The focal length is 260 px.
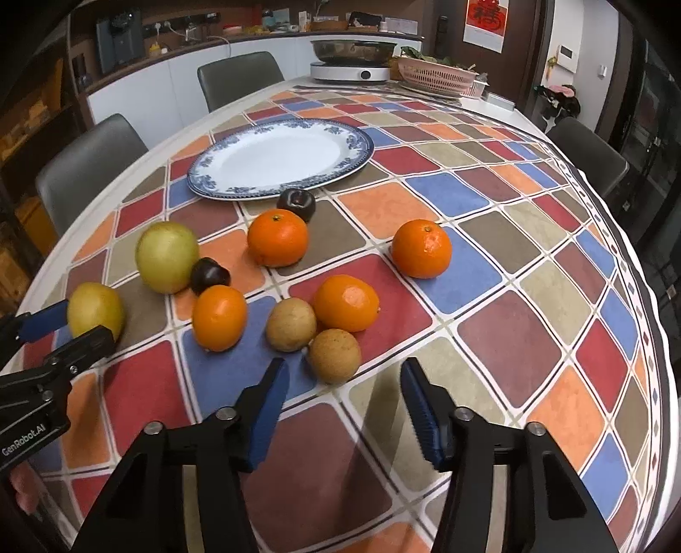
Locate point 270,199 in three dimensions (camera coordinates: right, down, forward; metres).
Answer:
(-0.067, -0.084, 0.219)

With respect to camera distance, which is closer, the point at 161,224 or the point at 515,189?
the point at 161,224

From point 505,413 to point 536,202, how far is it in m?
0.266

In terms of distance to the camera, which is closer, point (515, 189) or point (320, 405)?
point (320, 405)

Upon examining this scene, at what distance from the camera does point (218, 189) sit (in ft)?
0.709

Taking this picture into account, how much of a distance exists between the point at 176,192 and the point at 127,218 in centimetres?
7.0

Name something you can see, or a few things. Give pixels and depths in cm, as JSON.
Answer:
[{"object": "orange", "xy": [347, 302], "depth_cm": 13.1}, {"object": "blue-rimmed white plate", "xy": [204, 170], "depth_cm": 24.5}]

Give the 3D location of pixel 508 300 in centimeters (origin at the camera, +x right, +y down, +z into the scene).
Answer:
(11.8, 0.5, 16.3)

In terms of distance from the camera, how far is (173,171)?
274 mm

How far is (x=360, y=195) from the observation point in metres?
0.225

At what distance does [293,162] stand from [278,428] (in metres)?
0.253

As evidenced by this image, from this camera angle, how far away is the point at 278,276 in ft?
0.560

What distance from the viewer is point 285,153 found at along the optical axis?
0.892ft

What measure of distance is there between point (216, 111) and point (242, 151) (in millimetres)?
344

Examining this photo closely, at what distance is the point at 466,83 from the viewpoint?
0.477 metres

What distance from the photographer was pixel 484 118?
46.7 cm

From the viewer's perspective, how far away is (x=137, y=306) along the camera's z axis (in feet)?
0.503

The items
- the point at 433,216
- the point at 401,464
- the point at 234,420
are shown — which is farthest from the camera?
the point at 433,216
